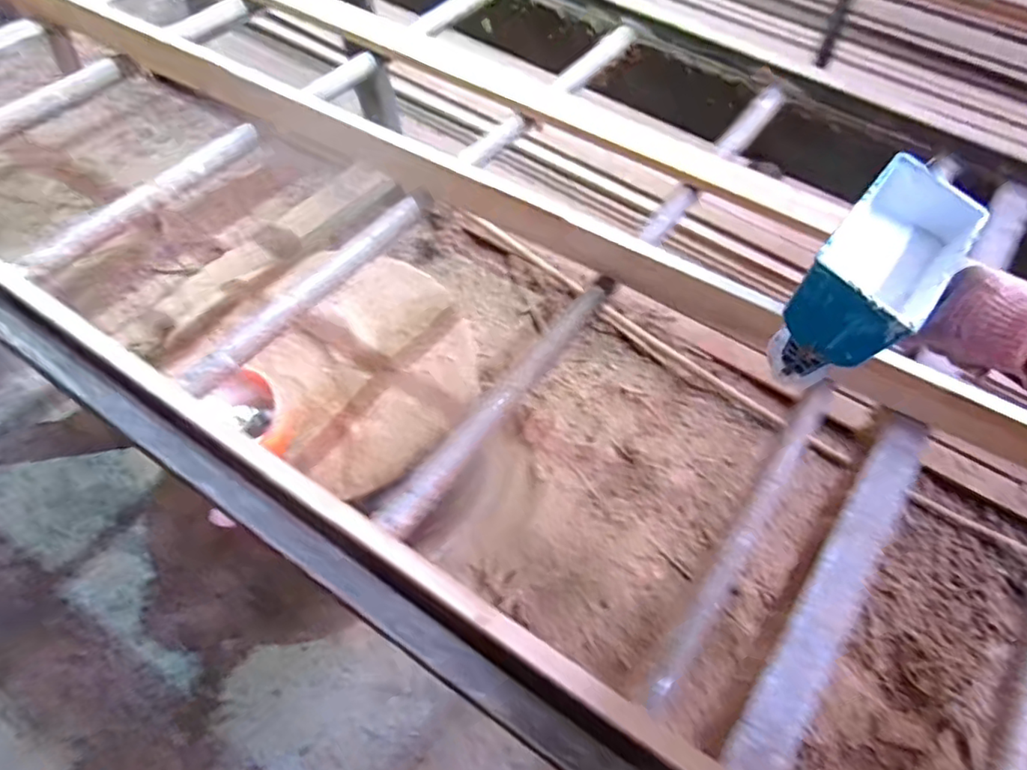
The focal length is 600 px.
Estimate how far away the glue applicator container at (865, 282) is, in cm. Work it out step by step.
Edges: (944, 177), (794, 384)
True size: about 24.2 cm
Size in the image = sqrt((944 - 794)^2 + (384 - 177)^2) = 256 px
Distance = focal length * true size / size in the image = 600 * 24.2 / 256 = 56.7 cm
